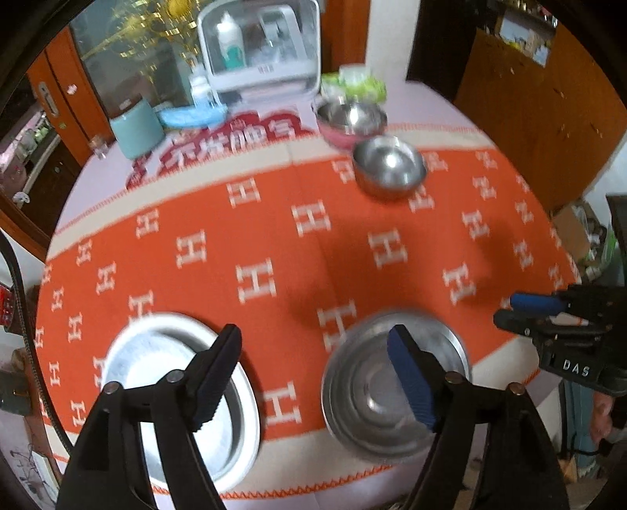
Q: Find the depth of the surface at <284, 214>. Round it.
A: 33 cm
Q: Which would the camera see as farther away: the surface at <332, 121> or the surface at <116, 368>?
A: the surface at <332, 121>
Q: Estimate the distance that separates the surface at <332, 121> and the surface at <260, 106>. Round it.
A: 23 cm
